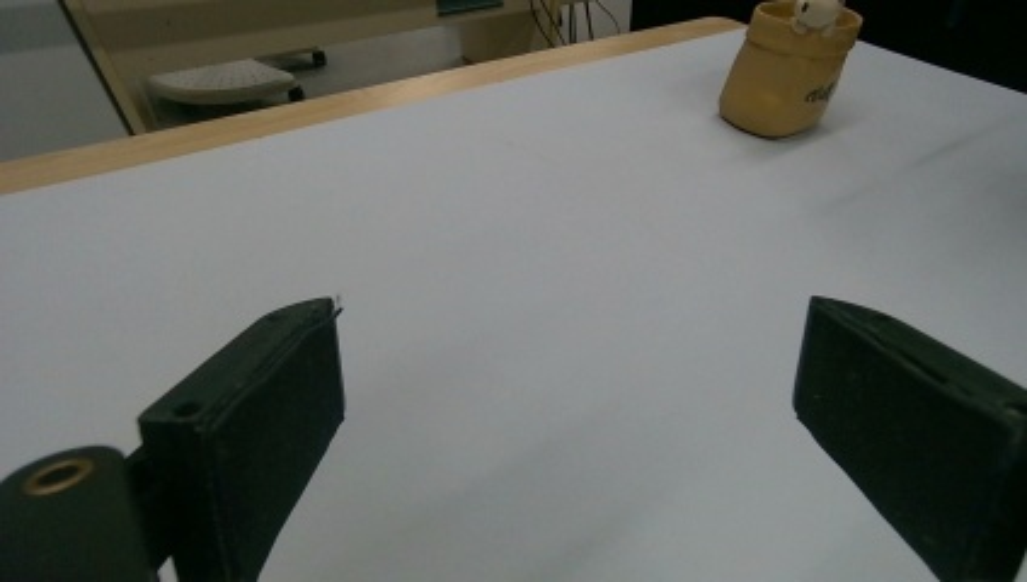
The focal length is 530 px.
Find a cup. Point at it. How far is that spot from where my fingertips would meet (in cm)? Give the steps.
Where the fingertips would meet: pixel (558, 326), depth: about 11.4 cm
Cup: pixel (785, 66), depth: about 35.9 cm
Ahead = object depth - fingertip depth = 35.9 - 11.4 = 24.5 cm
Right of the fingertips: about 17.7 cm
Down from the fingertips: about -16.2 cm
Straight-line distance = sqrt(ahead^2 + right^2 + down^2) = sqrt(24.5^2 + 17.7^2 + (-16.2)^2) = 34.3 cm
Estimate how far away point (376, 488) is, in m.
0.190
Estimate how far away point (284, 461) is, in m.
0.076
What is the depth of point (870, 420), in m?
0.078
